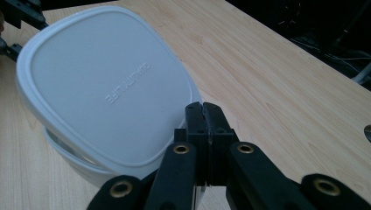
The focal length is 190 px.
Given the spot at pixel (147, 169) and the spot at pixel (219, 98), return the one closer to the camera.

the spot at pixel (147, 169)

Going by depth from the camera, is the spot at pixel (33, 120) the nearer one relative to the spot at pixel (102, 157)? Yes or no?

no

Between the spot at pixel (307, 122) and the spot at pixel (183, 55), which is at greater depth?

the spot at pixel (183, 55)

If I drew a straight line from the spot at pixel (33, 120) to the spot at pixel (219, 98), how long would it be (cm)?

24.6 cm

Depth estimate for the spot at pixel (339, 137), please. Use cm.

25.1 cm

